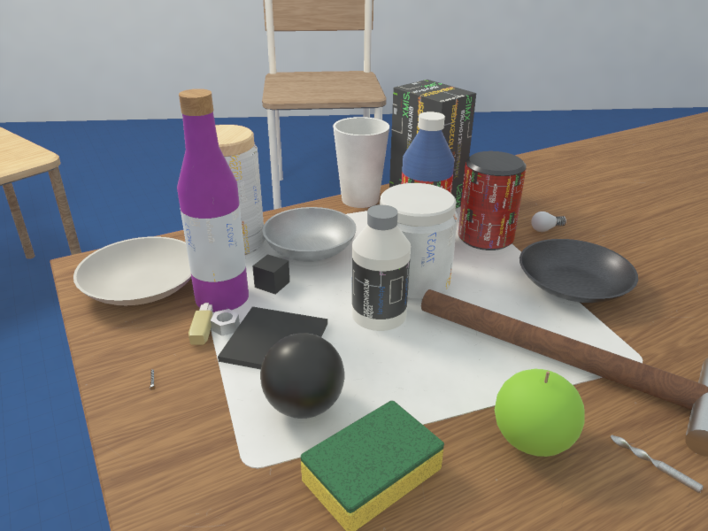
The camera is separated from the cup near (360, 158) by 83.0 cm.
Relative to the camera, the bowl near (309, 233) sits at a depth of 79.8 cm.
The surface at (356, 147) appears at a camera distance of 82.0 cm.
